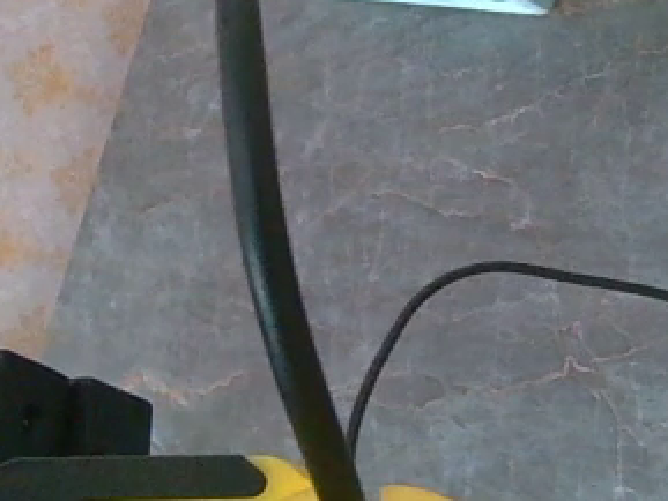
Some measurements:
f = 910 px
Relative to the spot at pixel x=576, y=135, the spot at pixel x=412, y=220 is further back by 6.3 cm.
The z-distance from the camera to the spot at pixel x=28, y=262 is 76.5 cm.
Along the camera's viewing axis, the spot at pixel x=535, y=21 is 41.3 cm out.
Of the spot at pixel x=470, y=257 and the spot at pixel x=352, y=192, the one nearer the lens is the spot at pixel x=470, y=257.
Along the camera's viewing axis, the spot at pixel x=542, y=488 is 37.3 cm out.
The straight-line distance between the spot at pixel x=576, y=135 and the spot at pixel x=470, y=257 is 7.6 cm.
The distance separating the spot at pixel x=28, y=262 and the spot at pixel x=412, y=220 is roughly 43.0 cm.
